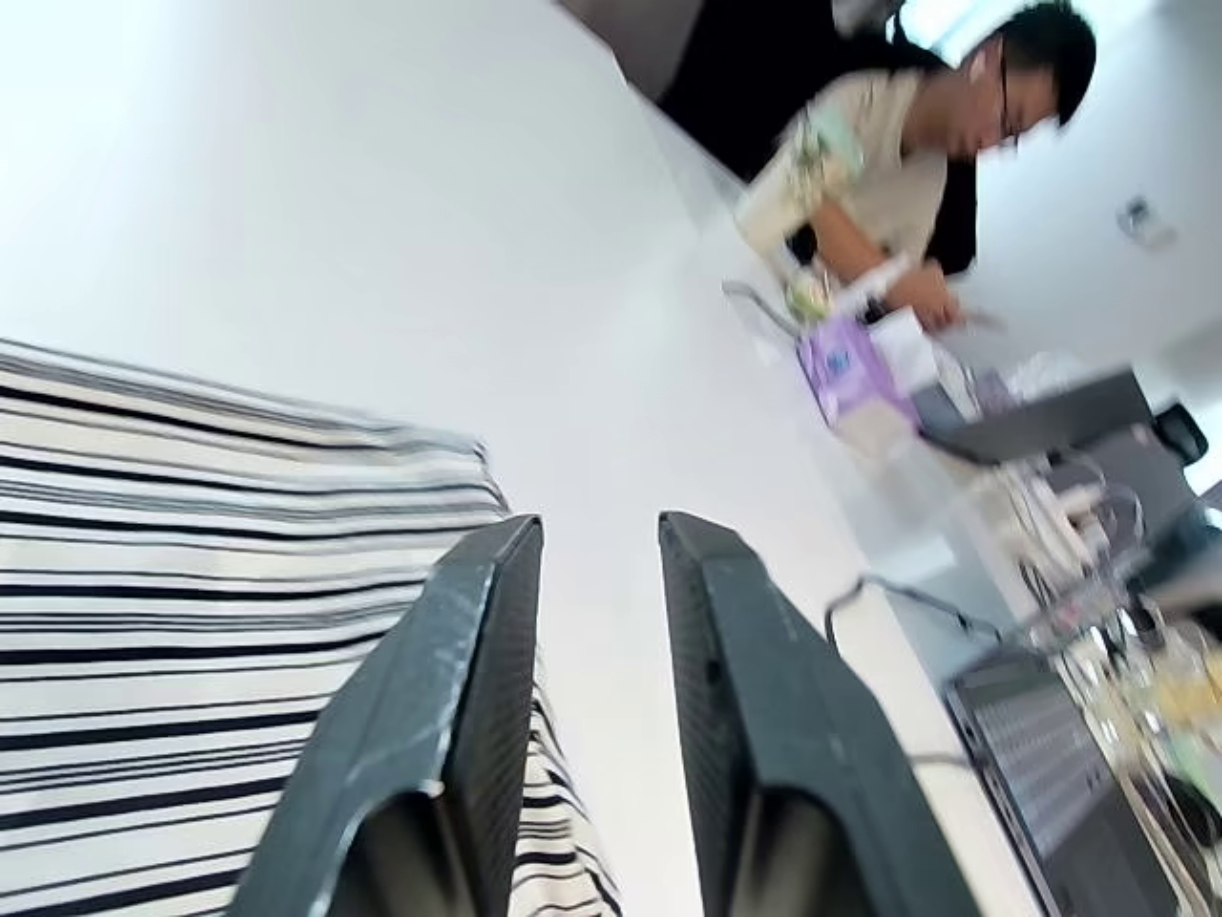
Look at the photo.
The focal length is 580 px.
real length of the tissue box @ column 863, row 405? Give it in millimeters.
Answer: Roughly 161mm.
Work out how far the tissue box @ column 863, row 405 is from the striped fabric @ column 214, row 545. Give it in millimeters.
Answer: Best guess: 603mm.
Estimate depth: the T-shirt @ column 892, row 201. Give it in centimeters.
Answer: About 119cm.
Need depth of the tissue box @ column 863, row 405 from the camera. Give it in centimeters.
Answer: Close to 62cm.
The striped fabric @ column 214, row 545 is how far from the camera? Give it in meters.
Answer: It's 0.18m away.
